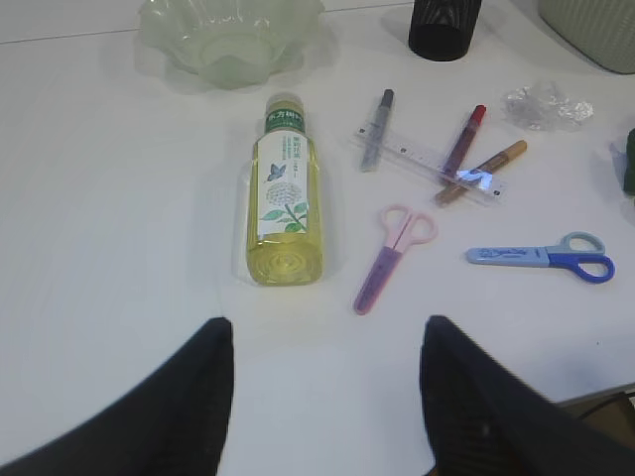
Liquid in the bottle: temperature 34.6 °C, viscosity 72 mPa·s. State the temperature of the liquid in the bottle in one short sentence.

The liquid in the bottle is at 34.6 °C.

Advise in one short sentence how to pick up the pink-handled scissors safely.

Keep the blades closed and grip the scissors firmly so that they don't swing open.

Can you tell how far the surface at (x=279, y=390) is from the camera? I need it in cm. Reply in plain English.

It's about 35.6 centimetres away.

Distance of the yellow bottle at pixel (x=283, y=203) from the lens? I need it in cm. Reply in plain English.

The yellow bottle at pixel (x=283, y=203) sits about 38.5 centimetres away.

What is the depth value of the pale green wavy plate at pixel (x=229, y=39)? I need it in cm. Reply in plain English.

It's roughly 63.2 centimetres from the lens.

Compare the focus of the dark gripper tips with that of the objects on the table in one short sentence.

The dark gripper tips are blurry, while the objects on the table look fairly sharp.

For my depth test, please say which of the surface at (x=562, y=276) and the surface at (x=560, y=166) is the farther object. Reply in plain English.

The surface at (x=560, y=166), by depth.

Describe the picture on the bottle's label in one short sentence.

The label shows a leafy plant sprig with a butterfly or similar insect near it.

